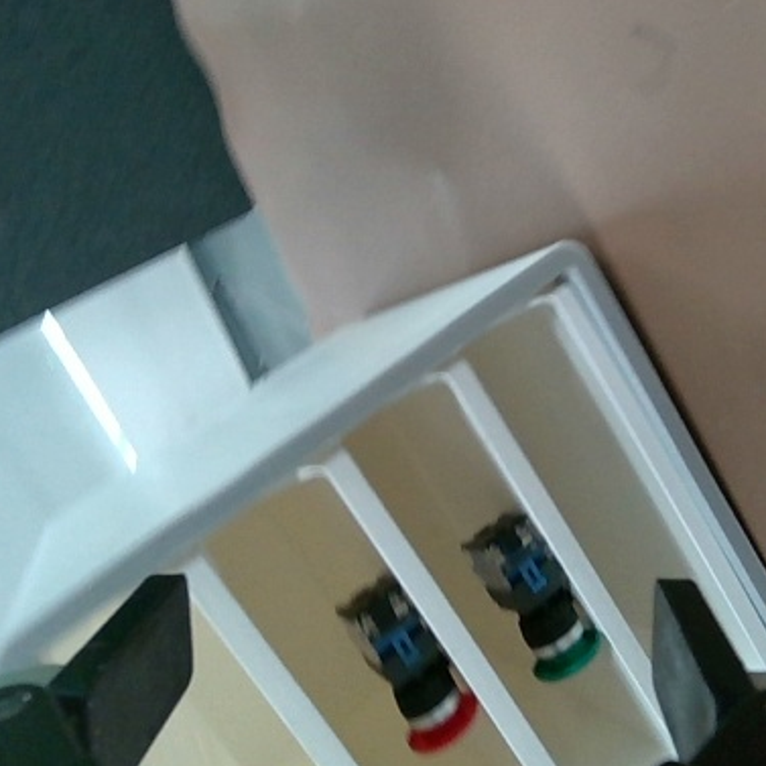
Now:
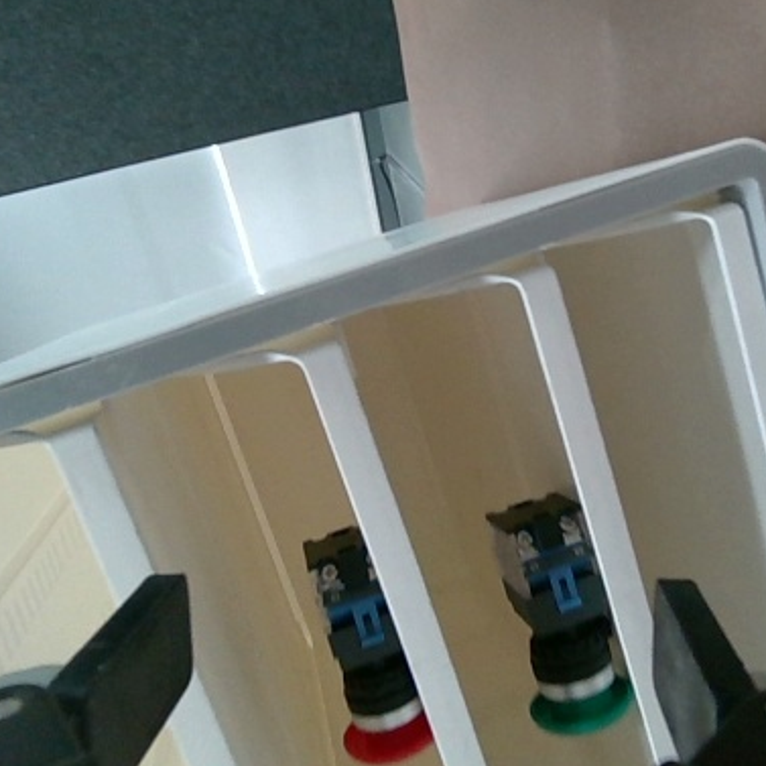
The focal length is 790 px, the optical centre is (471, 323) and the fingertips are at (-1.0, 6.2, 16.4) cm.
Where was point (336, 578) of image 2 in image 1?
[372, 624]
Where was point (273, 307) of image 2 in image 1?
[304, 435]
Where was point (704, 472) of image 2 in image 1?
[602, 471]
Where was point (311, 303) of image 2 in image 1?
[324, 426]
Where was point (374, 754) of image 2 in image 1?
[434, 745]
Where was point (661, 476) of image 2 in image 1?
[574, 481]
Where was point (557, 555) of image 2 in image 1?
[521, 554]
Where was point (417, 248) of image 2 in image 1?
[380, 375]
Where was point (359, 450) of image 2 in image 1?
[379, 520]
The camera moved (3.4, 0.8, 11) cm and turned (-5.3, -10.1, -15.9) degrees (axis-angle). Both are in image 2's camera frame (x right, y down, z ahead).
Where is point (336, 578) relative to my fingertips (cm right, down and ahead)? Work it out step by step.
In image 1: (372, 624)
Lens distortion: small
With the camera's turn undone = (372, 624) rotated by (5.3, 10.1, 15.9) degrees = (446, 522)
Disparity in x = 446 - 336 = 110 px
Pixels from centre = 446 - 471 = -25 px
Depth = (focal length * move right - pixels from centre * move ahead) / disparity = (790 * 3.4 - (-25) * 11) / 110 = (2686 - (-275)) / 110 = 2961 / 110 = 26.9 cm
Right of the camera = (x - centre x) * depth / focal length = (336 - 471) * 26.9 / 790 = -4.6 cm
Down from the camera = (y - centre y) * depth / focal length = (578 - 323) * 26.9 / 790 = 8.7 cm
From the fingertips = (right, down, depth) - fingertips = (-4.6, 8.7, 26.9) - (-1.0, 6.2, 16.4) = (-3.6, 2.5, 10.5) cm
Would the fingertips close on that exact spot? no
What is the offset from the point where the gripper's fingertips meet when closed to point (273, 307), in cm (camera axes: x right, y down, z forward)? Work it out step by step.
In image 1: (304, 435)
Lens distortion: small
With the camera's turn undone = (304, 435) rotated by (5.3, 10.1, 15.9) degrees = (431, 331)
Disparity in x = 431 - 273 = 158 px
Pixels from centre = 431 - 471 = -40 px
Depth = (focal length * move right - pixels from centre * move ahead) / disparity = (790 * 3.4 - (-40) * 11) / 158 = (2686 - (-440)) / 158 = 3126 / 158 = 19.8 cm
Right of the camera = (x - centre x) * depth / focal length = (273 - 471) * 19.8 / 790 = -5.0 cm
Down from the camera = (y - centre y) * depth / focal length = (307 - 323) * 19.8 / 790 = -0.4 cm
From the fingertips = (right, down, depth) - fingertips = (-5.0, -0.4, 19.8) - (-1.0, 6.2, 16.4) = (-4.0, -6.6, 3.4) cm
Would the fingertips close on that exact spot? no
